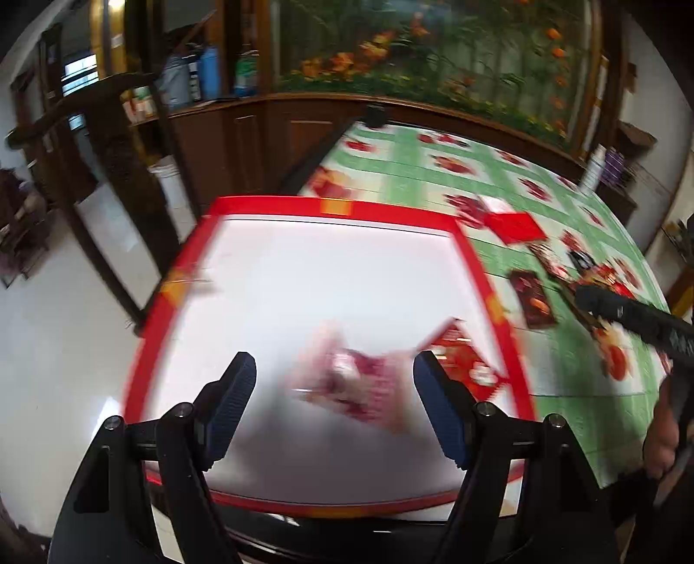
Seen from the camera, the spot at [430, 372] lies at a depth of 9 centimetres.
Measured from the camera, the spot at [368, 370] is 17 centimetres away.
Measured in 3D, the distance from the spot at [322, 73] to the spot at [461, 428] is 148 centimetres.
The spot at [192, 165] is at a depth of 133 centimetres.
